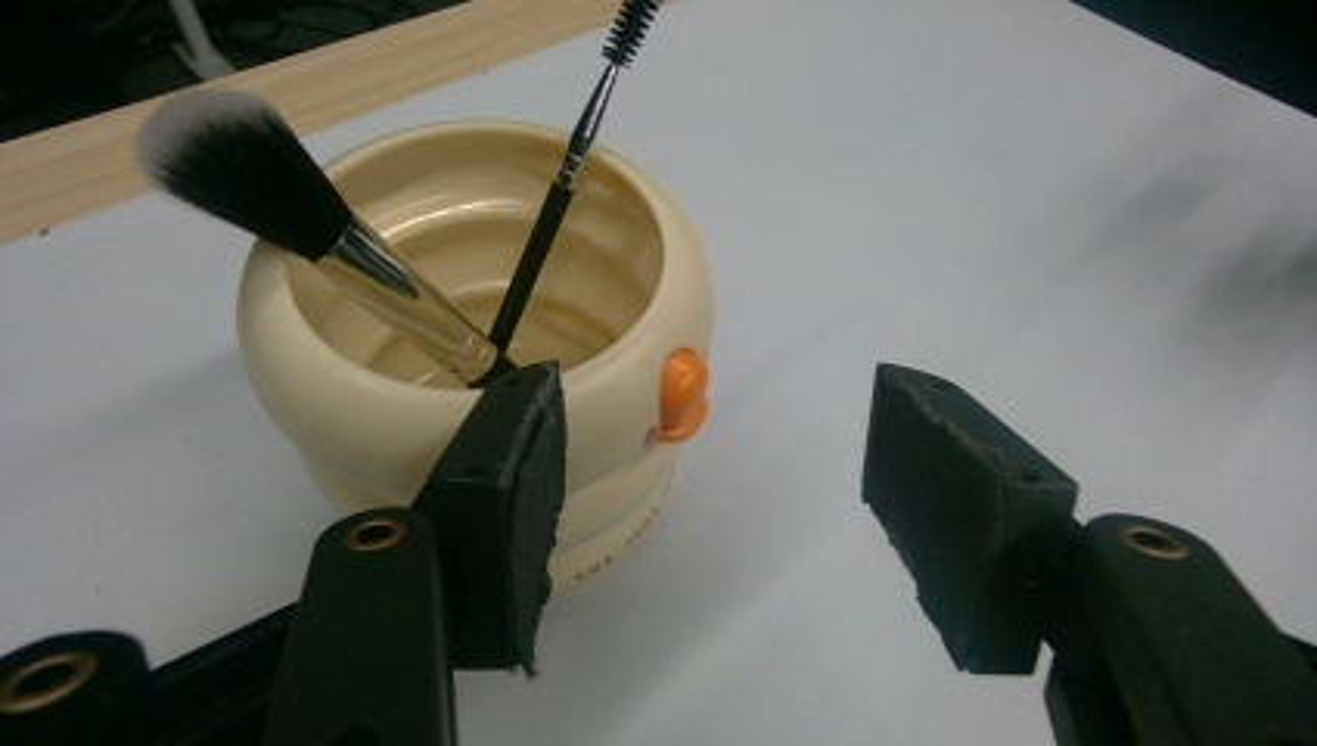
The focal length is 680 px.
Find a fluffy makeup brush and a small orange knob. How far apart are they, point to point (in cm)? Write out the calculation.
Fluffy makeup brush: at (250, 166), depth ≈ 11.8 cm
Small orange knob: at (684, 399), depth ≈ 13.7 cm
Offset across the image ≈ 8.8 cm
Depth offset = 13.7 − 11.8 = 1.9 cm
Total distance = √(offset across the image² + depth offset²) = √(8.8² + 1.9²) = 9.0 cm
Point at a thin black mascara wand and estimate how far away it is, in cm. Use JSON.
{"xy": [566, 153], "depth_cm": 16.0}
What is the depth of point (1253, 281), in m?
0.328
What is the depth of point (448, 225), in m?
0.189
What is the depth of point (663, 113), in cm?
34.9
